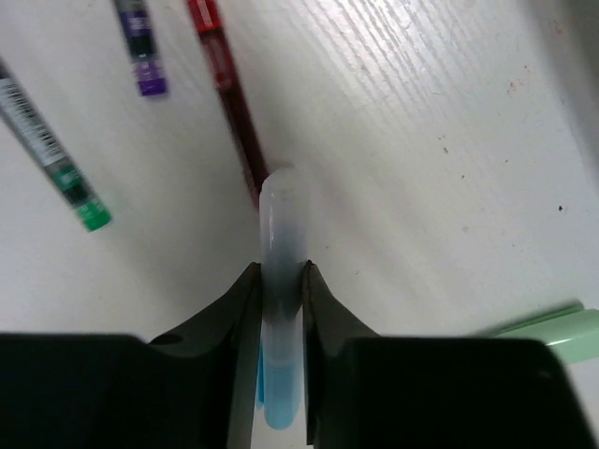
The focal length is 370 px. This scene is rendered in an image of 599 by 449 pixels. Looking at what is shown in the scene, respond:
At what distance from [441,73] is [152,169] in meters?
0.113

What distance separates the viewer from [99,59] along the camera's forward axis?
0.124 meters

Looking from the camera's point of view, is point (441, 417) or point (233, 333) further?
point (233, 333)

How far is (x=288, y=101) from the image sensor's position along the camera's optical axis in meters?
0.132

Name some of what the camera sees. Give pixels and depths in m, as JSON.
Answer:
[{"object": "red pen", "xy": [229, 103], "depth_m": 0.130}]

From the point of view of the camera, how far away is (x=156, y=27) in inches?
4.74

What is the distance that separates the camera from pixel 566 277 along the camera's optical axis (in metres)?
0.170

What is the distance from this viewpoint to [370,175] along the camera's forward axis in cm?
14.5

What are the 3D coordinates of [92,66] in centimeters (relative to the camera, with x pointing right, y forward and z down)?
(-7.2, 12.5, -5.6)

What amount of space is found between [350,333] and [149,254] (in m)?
0.110

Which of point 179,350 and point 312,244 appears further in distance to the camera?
point 312,244

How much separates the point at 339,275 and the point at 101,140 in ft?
0.363

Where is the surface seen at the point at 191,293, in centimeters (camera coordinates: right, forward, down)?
(-5.0, 16.8, 2.9)

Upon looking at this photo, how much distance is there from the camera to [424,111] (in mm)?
135

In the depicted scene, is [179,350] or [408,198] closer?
[179,350]

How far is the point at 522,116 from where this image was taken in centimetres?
13.7

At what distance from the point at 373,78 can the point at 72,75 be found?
106 mm

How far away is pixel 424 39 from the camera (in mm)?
125
